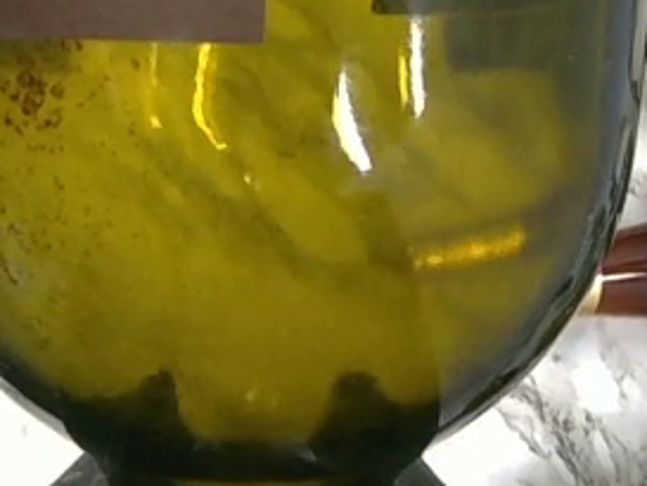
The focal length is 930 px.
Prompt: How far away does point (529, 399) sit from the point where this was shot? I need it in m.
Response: Approx. 0.373 m.

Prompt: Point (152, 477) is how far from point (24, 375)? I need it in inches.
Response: Approx. 0.6 in.

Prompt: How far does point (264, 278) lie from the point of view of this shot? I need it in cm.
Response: Approx. 8.1 cm.

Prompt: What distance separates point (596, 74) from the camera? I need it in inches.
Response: Approx. 3.5 in.

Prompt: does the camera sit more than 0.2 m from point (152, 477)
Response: No.

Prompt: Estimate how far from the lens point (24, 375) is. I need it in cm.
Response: Approx. 9.0 cm.

